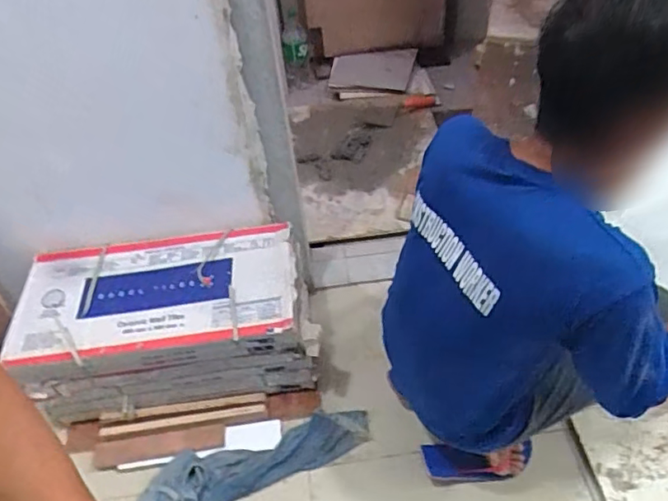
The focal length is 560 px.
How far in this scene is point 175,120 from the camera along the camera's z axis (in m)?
1.211

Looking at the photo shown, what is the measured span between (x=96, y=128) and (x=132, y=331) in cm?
46.8

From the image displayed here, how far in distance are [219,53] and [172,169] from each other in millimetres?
370

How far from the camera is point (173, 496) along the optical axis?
1.207 m

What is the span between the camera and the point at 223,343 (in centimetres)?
117.5

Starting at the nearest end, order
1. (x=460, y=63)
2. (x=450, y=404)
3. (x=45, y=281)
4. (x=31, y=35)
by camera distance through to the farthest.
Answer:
(x=450, y=404) < (x=31, y=35) < (x=45, y=281) < (x=460, y=63)

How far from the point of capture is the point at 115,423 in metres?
1.326

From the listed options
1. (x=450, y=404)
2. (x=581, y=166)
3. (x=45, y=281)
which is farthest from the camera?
(x=45, y=281)

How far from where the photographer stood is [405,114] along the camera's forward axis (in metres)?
1.899

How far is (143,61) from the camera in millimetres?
1127

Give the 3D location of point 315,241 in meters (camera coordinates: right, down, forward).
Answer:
(-0.052, -0.028, 1.640)

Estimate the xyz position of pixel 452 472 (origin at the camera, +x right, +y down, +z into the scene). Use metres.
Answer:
(0.259, 0.484, 1.219)

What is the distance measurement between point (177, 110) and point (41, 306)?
526mm

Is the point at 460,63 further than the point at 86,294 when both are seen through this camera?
Yes

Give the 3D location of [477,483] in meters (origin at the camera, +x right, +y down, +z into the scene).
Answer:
(0.310, 0.503, 1.209)

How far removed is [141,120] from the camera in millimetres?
1242

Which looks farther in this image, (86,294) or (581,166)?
(86,294)

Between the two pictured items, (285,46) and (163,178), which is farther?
(285,46)

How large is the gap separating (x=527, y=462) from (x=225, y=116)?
0.978 m

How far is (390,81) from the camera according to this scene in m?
1.982

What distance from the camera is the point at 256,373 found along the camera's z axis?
128.6cm

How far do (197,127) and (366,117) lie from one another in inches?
32.59

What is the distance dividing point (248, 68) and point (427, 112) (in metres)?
0.951
